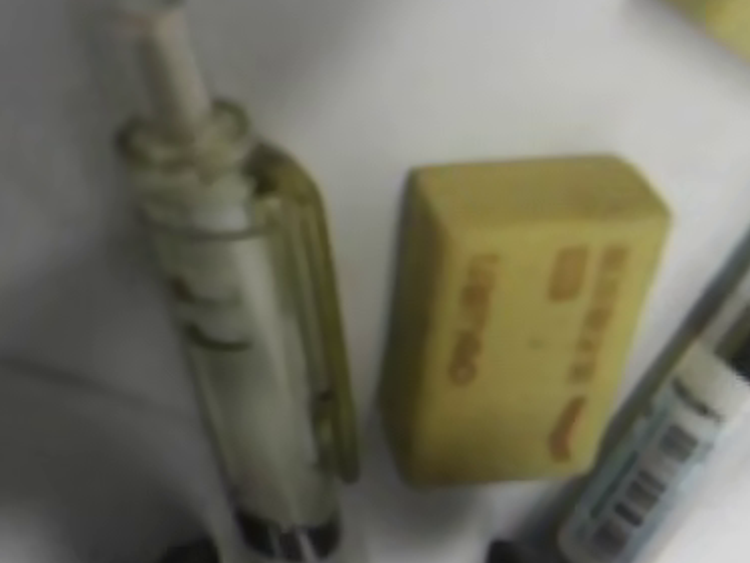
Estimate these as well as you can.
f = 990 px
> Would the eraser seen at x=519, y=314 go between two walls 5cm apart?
yes
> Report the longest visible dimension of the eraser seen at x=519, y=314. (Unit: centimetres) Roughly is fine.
Around 3cm, longest side.
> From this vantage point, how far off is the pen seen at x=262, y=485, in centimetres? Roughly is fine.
The pen seen at x=262, y=485 sits about 10cm away.
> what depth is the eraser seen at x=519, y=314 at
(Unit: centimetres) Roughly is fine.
The eraser seen at x=519, y=314 sits about 9cm away.
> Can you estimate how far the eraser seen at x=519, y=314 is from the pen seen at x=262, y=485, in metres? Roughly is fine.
The distance is about 0.03m.
